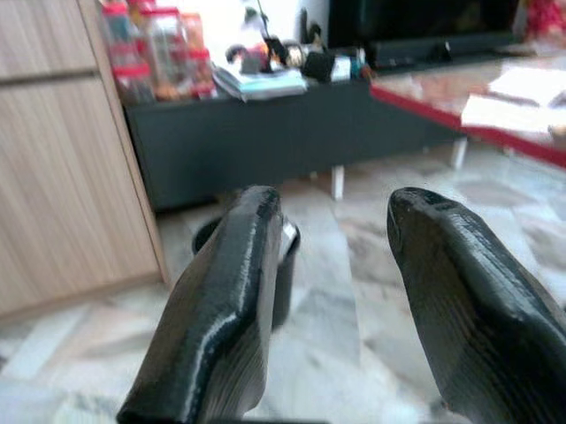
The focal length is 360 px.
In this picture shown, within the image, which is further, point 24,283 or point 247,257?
point 24,283

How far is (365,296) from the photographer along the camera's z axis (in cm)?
111.0

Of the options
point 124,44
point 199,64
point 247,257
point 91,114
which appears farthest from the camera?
point 199,64

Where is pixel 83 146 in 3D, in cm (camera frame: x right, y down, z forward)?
(-48.3, -15.0, 86.8)

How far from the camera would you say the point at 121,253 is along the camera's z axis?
1.039 meters

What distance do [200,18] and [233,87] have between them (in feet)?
0.893

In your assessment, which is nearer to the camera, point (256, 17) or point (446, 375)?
point (446, 375)

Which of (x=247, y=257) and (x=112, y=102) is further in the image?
(x=112, y=102)

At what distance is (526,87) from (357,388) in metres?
0.739

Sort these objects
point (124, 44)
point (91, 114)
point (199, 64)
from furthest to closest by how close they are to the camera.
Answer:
point (199, 64) → point (124, 44) → point (91, 114)

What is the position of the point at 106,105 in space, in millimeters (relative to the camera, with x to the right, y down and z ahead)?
(-417, -243, 847)

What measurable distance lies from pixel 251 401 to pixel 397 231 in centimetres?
5.3

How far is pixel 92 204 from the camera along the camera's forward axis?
0.940 meters

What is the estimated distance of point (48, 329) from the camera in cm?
103.2

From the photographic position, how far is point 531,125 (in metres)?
0.373

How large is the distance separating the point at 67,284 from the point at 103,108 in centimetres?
52.3

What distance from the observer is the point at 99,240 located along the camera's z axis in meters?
0.993

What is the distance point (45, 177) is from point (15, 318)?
45.3 centimetres

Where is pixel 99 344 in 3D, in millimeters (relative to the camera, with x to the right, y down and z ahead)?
(-504, 376, 984)

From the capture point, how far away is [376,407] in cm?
82.9

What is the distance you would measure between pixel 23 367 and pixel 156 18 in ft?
3.342

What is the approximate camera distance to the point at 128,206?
97.9 centimetres

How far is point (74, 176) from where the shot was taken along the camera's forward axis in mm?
892
